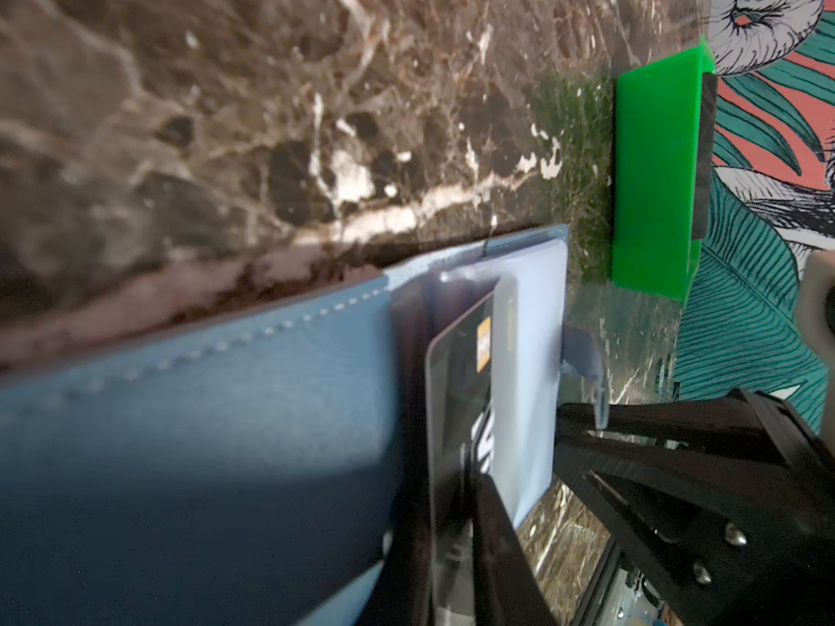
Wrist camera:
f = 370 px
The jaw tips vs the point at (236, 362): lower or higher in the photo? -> lower
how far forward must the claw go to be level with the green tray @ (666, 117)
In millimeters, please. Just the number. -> 140
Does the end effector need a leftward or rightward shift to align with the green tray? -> right
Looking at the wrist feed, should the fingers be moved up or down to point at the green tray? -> up
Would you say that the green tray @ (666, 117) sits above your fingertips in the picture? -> yes
